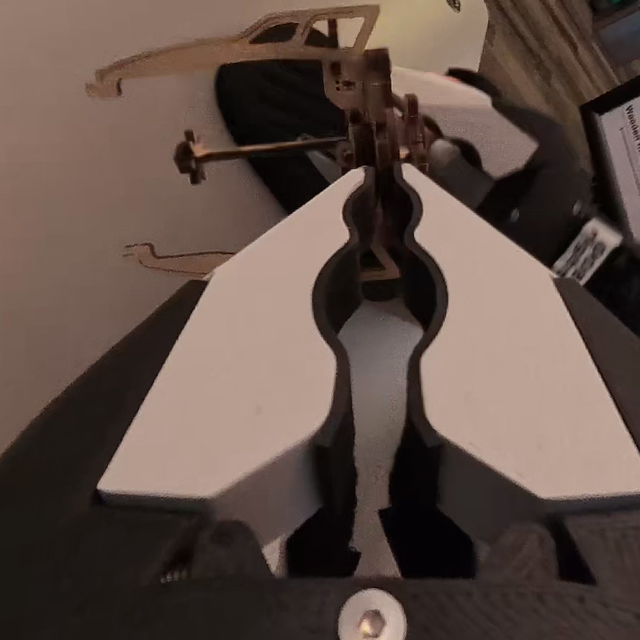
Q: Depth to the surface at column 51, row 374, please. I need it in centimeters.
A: 23.9 centimeters.
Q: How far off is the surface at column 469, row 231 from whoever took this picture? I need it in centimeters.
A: 10.4 centimeters.
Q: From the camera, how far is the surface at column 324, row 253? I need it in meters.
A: 0.102 meters.
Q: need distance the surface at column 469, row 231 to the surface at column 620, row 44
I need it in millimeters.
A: 4626 millimeters.
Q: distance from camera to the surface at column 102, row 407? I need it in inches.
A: 3.2 inches.
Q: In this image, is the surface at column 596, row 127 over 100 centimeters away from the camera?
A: Nope.
